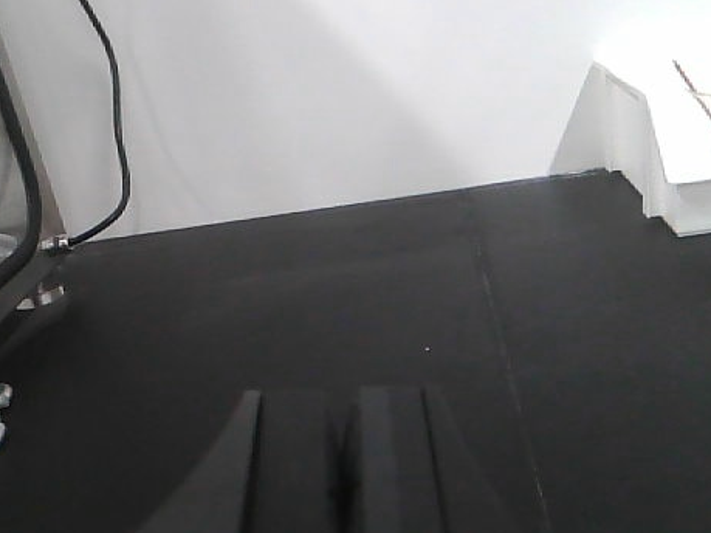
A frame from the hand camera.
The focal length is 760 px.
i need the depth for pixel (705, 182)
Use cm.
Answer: Depth: 56.9 cm.
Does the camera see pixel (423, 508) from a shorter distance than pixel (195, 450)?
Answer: Yes.
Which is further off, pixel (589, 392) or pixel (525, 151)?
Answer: Pixel (525, 151) is further away.
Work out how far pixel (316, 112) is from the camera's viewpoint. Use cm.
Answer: It's roughly 79.7 cm from the lens.
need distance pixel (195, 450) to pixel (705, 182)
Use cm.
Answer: Close to 40.7 cm.
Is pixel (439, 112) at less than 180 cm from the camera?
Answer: Yes.
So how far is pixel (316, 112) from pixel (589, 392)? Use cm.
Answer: Estimated: 45.9 cm.
